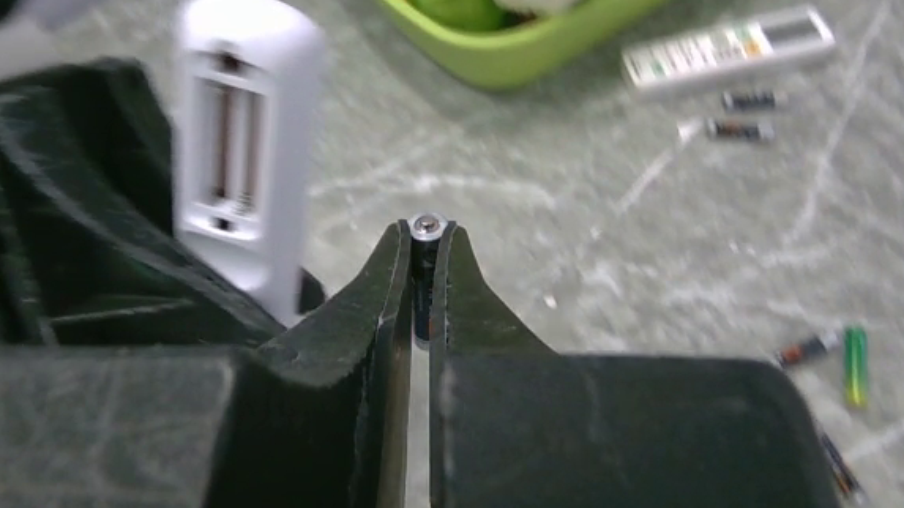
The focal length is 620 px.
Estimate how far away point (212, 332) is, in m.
0.212
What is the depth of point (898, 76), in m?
0.443
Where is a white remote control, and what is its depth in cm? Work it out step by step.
Location: (783, 40)
Endpoints: (626, 77), (829, 28)
Size in the image = sqrt((829 - 626)^2 + (77 - 28)^2) = 209 px
True size ≈ 15.3 cm
Depth = focal length * true size / size in the image = 620 * 15.3 / 209 = 45.4 cm
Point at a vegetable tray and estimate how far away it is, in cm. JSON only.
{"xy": [499, 60], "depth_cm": 42.0}
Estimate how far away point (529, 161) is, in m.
0.444
